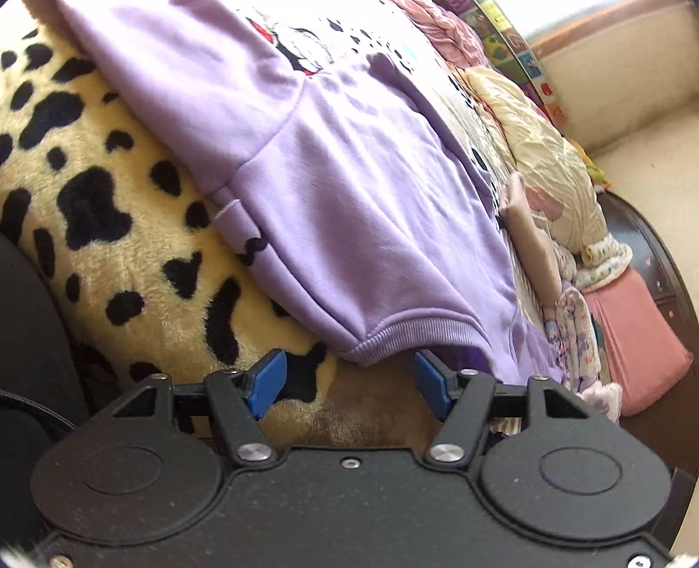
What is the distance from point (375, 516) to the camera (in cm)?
4.6

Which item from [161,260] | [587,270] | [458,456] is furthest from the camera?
[587,270]

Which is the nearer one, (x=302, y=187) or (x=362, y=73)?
(x=302, y=187)

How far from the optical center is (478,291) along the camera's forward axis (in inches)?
13.60

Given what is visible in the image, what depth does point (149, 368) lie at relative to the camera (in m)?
0.13

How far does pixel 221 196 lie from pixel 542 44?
2026 millimetres

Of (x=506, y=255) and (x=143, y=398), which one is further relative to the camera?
(x=506, y=255)

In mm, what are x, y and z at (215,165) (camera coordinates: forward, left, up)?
(152, 71, 61)

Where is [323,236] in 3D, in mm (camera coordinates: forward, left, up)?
(193, 16, 27)

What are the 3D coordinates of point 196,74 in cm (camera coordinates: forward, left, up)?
(15.8, 9.7, 13.0)

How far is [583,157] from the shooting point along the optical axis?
1411 millimetres

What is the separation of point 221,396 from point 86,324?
91 millimetres

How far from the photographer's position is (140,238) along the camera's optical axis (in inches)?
5.15

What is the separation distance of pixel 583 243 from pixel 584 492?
1.32 metres

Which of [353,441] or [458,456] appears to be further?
[353,441]

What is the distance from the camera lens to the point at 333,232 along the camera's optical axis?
19.5cm

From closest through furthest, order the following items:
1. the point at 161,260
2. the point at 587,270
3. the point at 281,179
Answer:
the point at 161,260 < the point at 281,179 < the point at 587,270

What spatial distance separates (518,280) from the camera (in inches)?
21.55

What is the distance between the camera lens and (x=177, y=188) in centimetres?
14.8

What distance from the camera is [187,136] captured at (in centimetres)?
14.3

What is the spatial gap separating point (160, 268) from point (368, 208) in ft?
0.41

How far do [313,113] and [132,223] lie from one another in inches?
6.31

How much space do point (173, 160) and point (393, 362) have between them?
0.19 meters
